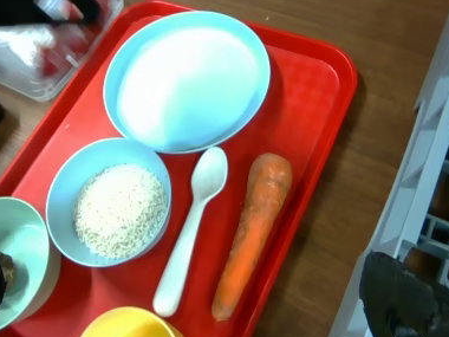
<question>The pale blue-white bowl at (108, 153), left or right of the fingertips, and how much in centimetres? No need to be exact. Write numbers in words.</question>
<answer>Seven centimetres left.</answer>
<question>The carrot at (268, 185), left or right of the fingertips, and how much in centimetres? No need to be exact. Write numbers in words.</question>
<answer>Seven centimetres right.</answer>
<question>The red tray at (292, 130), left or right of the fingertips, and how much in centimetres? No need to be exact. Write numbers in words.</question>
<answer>Eleven centimetres right.</answer>
